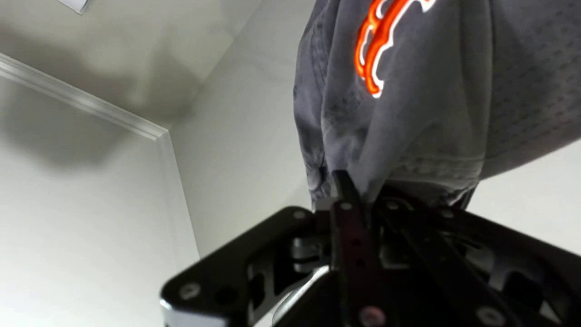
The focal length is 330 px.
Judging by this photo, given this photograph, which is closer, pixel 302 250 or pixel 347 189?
pixel 302 250

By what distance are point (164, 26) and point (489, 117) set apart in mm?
1539

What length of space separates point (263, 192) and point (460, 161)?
3.167ft

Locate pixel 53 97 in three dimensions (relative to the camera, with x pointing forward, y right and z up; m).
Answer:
(1.424, -1.023, 0.284)

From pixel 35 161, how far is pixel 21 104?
12.77 inches

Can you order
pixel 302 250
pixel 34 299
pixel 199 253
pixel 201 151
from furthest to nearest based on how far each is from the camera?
pixel 201 151 → pixel 199 253 → pixel 34 299 → pixel 302 250

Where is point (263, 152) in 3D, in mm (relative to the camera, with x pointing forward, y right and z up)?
(1149, -101, 40)

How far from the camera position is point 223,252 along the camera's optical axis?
10.0cm

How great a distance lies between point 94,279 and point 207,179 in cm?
52.4

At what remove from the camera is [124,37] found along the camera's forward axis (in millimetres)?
1397

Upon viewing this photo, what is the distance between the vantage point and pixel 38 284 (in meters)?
0.857

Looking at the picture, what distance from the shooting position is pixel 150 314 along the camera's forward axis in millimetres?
78

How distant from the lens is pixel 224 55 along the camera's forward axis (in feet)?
5.149

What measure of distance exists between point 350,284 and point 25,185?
50.77 inches

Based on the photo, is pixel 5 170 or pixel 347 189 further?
pixel 5 170

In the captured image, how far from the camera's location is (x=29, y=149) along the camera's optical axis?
1158 mm

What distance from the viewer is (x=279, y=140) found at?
1.110 m

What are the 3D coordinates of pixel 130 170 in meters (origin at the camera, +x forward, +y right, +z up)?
(1.372, -0.667, -0.024)

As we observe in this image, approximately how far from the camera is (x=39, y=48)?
1.346 meters

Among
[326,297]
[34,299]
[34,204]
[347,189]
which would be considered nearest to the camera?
[326,297]

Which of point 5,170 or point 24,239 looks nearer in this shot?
point 24,239

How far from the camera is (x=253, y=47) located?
4.660 ft

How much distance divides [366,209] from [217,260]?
0.068 metres
